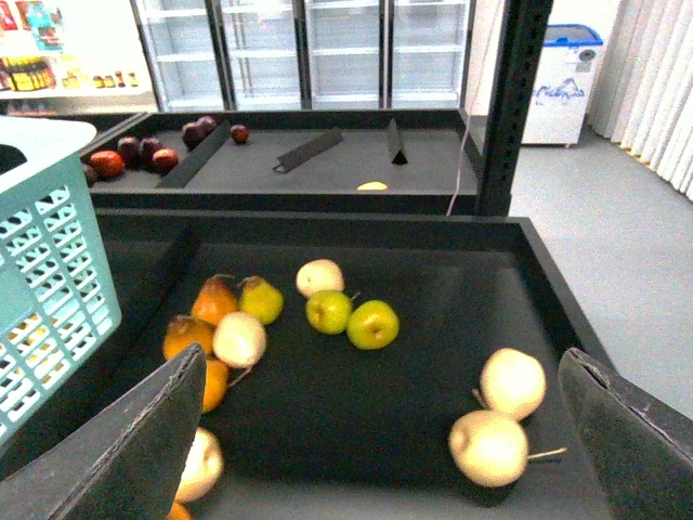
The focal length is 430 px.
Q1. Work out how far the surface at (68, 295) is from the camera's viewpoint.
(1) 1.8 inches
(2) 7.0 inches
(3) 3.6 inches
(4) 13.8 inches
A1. (4) 13.8 inches

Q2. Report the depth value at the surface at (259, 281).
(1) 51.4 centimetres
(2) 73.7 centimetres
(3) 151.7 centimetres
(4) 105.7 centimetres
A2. (2) 73.7 centimetres

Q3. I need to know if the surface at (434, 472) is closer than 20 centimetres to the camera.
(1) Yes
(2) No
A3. (2) No

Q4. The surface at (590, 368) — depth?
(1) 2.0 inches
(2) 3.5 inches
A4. (2) 3.5 inches

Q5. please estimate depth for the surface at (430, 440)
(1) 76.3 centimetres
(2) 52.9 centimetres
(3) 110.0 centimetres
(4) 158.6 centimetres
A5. (2) 52.9 centimetres

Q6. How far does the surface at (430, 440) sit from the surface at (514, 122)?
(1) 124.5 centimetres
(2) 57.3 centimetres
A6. (2) 57.3 centimetres

